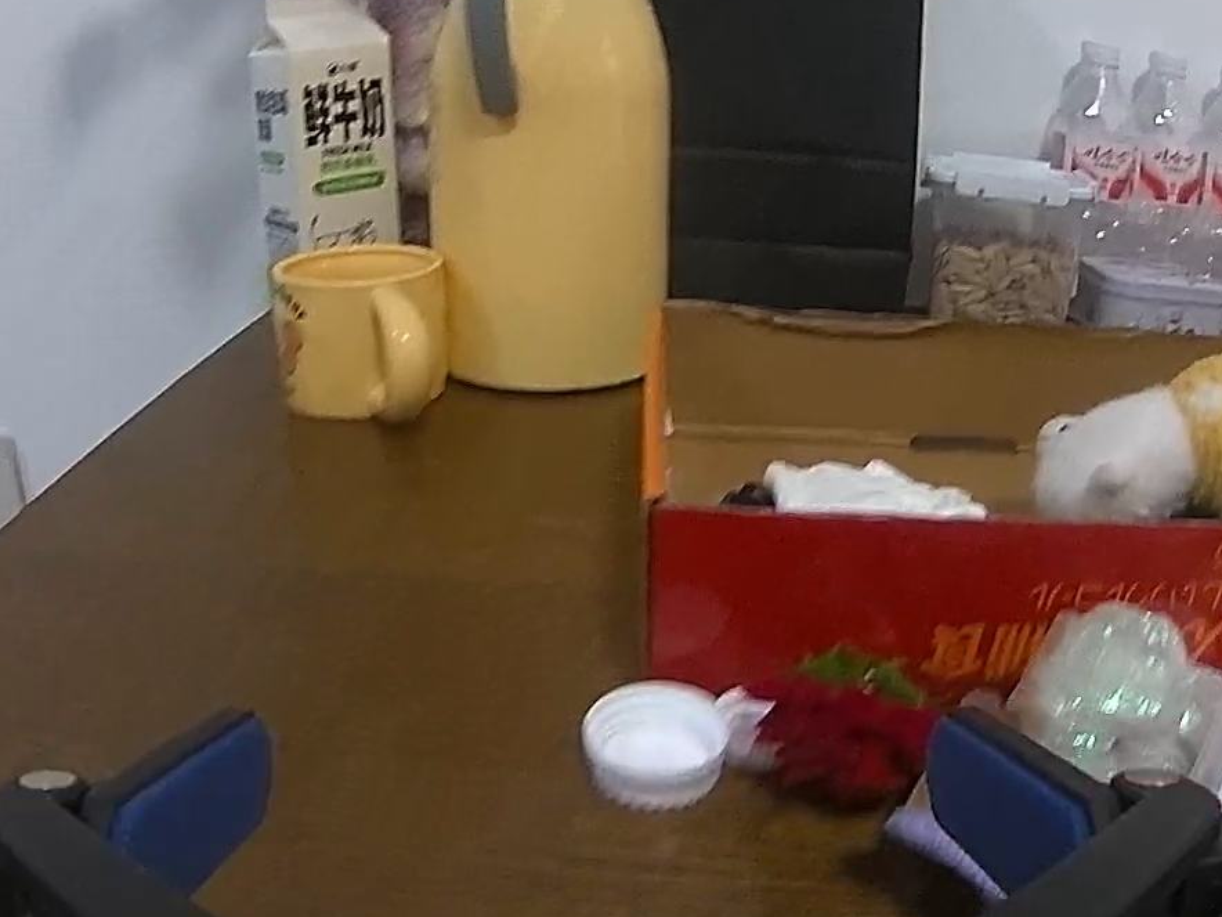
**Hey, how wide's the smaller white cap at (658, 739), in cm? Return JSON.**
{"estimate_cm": 3.9}

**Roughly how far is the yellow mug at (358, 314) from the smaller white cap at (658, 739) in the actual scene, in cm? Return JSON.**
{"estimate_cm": 31.1}

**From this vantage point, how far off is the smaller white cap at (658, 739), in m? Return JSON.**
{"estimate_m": 0.277}

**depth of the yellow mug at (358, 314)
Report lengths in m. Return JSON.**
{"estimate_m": 0.510}

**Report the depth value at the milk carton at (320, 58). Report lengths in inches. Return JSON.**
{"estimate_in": 23.1}

